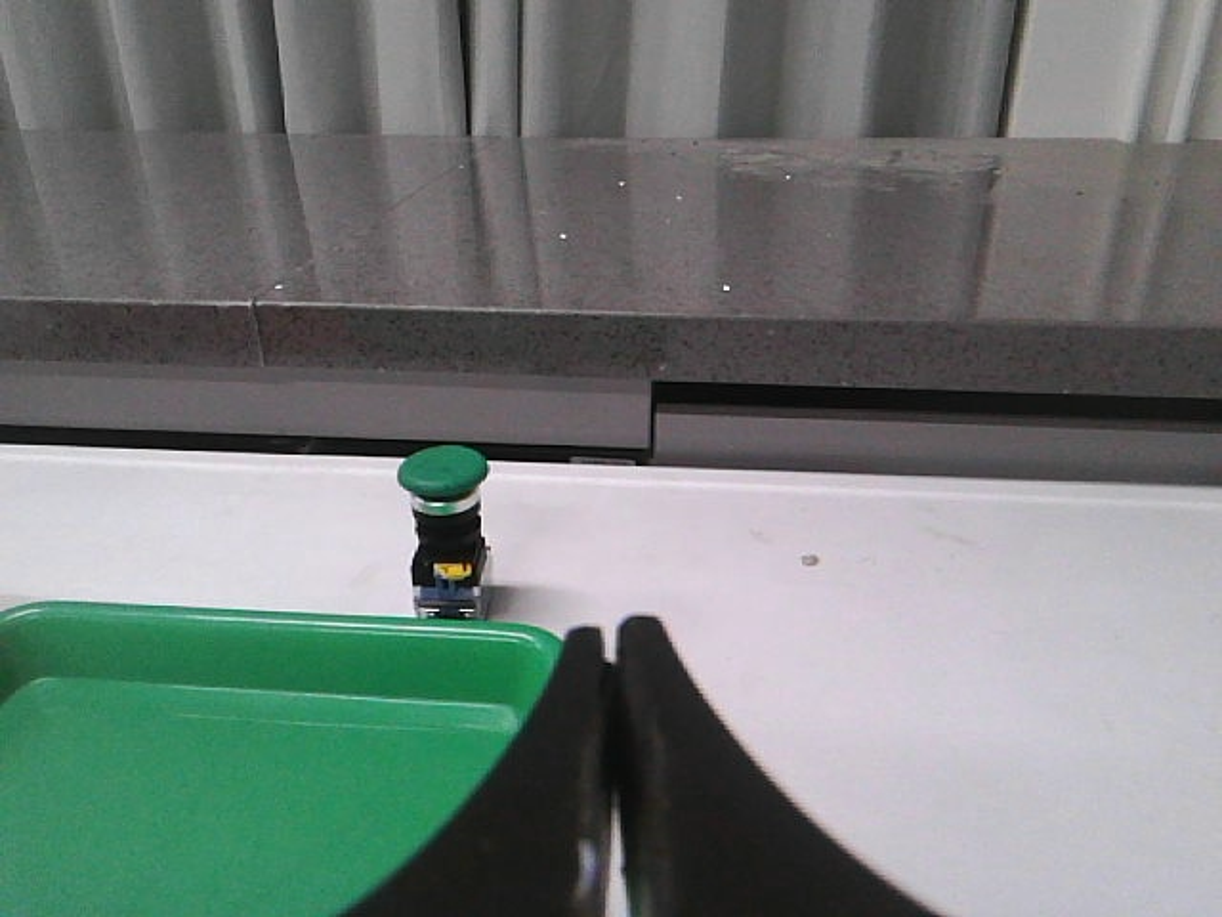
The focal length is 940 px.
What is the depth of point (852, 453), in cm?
54.8
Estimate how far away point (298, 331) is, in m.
0.532
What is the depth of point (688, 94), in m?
1.045
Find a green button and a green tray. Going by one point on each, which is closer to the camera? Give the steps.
Green button: at (443, 472), depth ≈ 39.5 cm
Green tray: at (205, 763), depth ≈ 35.0 cm
Depths: 35.0 < 39.5
Closer: green tray
